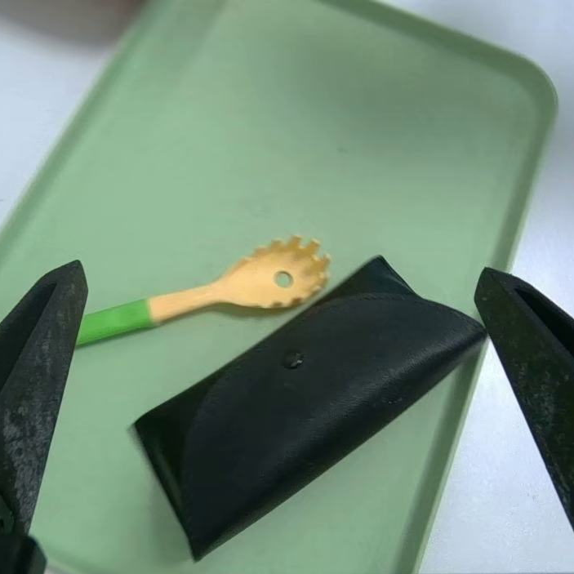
Query: The black pouch or the pasta spoon, which one's closer?
Result: The black pouch.
Query: the black pouch how wide
Report lengths in centimeters. No need to be exact. Don't use digits.
Result: Seven centimetres.
Query: How much length does the black pouch have? Report lengths in centimeters. No need to be exact. Don't use digits.
Result: Sixteen centimetres.
